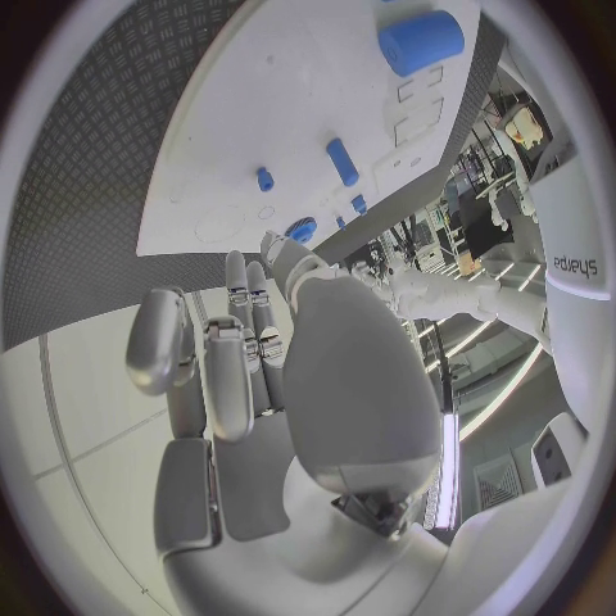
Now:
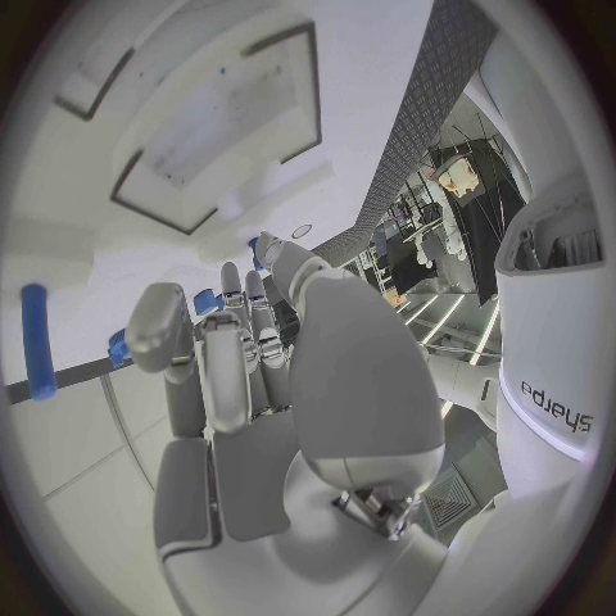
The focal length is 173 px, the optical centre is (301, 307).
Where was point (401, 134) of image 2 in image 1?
[468, 88]
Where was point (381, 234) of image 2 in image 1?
[453, 189]
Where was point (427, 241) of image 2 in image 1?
[502, 199]
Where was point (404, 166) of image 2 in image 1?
[472, 108]
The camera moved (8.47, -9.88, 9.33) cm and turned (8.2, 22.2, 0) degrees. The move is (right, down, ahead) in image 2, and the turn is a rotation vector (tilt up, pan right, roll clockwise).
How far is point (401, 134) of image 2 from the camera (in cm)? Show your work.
Same point in image 1: (468, 88)
Lens distortion: too large to triangulate
Depth by eye ≈ 9.3 cm
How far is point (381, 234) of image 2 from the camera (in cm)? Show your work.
Same point in image 1: (453, 189)
Lens distortion: too large to triangulate
Depth by eye ≈ 161.7 cm
